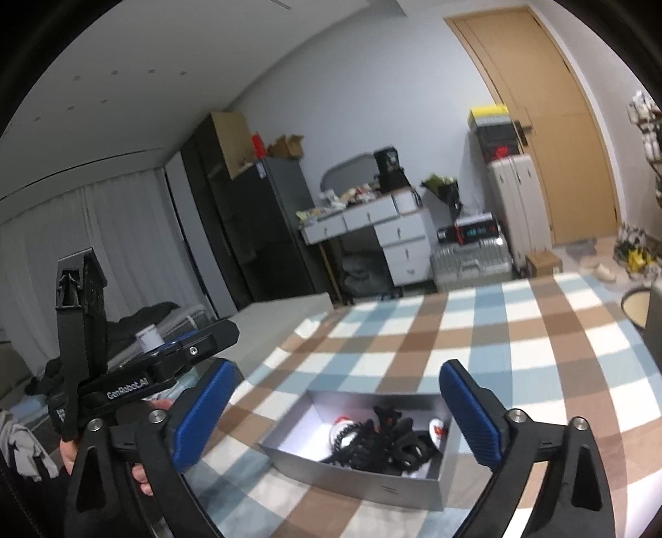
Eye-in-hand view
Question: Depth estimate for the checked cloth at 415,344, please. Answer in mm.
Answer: It's 410 millimeters away.

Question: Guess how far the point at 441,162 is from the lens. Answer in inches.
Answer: 69.3 inches or so.

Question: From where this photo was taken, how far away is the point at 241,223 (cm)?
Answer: About 236.3 centimeters.

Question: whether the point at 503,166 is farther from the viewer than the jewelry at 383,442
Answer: yes

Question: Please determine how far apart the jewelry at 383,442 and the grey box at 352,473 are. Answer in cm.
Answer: ~5.2 centimeters

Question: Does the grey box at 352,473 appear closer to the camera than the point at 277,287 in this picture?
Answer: yes

